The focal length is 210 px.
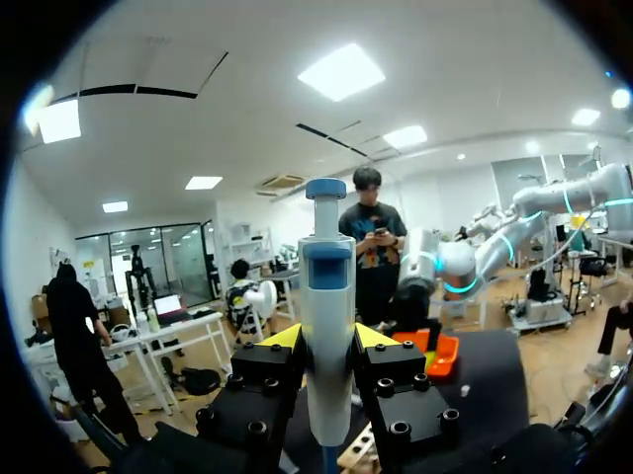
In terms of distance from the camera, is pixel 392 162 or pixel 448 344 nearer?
pixel 448 344

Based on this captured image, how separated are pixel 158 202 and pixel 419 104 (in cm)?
508.7

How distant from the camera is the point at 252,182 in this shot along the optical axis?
3.98m

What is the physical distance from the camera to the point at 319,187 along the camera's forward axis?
90mm

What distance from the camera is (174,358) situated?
77.69 inches

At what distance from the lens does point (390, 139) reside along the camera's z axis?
9.296 feet

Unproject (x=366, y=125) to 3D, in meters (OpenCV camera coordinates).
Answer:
(0.537, -1.619, 2.437)

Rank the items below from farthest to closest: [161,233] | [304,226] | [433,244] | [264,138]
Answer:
[304,226] > [161,233] > [264,138] > [433,244]

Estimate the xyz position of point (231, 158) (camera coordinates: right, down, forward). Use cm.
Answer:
(-140.1, -131.7, 270.3)

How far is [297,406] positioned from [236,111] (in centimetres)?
233.1

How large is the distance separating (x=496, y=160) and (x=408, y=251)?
5.25 meters

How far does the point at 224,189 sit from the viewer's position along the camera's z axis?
394.4 cm

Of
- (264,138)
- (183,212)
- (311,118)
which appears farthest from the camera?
(183,212)

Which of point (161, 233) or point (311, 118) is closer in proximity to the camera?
point (311, 118)

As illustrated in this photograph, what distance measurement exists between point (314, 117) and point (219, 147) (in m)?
1.30

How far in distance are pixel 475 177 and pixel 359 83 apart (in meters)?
4.14

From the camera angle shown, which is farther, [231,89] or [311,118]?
[311,118]

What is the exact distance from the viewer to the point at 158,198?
3226 mm

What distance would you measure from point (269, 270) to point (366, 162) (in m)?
3.28

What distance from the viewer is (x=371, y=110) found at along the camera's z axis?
205.4 centimetres

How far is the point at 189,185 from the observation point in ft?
10.27

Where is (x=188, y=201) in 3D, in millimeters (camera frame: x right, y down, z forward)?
(-3209, -1050, 4058)

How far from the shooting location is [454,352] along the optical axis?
553mm
